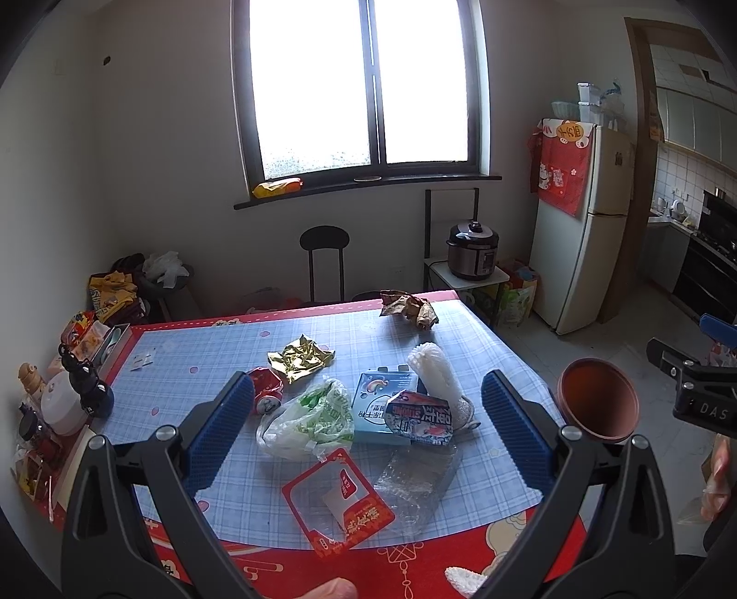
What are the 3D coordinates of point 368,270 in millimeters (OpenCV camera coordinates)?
(-4, -153, 1725)

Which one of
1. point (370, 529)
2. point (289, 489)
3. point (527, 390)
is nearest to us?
point (370, 529)

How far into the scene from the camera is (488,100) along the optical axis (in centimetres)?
133.4

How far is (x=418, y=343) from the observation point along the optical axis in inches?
26.63

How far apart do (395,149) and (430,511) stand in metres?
1.69

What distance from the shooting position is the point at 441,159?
1639mm

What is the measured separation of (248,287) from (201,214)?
1.661ft

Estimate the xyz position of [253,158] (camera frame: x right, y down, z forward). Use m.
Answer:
(-0.622, -0.734, 1.309)

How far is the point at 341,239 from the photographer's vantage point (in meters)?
1.36

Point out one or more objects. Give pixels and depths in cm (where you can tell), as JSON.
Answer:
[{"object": "gold wrapper", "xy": [300, 357], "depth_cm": 64.1}, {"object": "bin", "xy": [599, 399], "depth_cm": 56.9}, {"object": "red can", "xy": [265, 390], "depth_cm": 54.3}, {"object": "red window pouch", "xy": [339, 505]}, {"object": "blue checked tablecloth", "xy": [194, 369], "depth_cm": 63.1}, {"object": "blue carton", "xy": [380, 403]}]

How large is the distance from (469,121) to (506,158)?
0.34 meters

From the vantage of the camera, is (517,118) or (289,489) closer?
(289,489)

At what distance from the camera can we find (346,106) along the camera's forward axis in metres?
1.33

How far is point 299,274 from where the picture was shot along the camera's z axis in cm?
160.7

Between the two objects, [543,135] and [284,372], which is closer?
[284,372]

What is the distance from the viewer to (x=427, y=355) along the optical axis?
0.48m

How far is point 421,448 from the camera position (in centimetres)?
41.7

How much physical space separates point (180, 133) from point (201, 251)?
0.67m
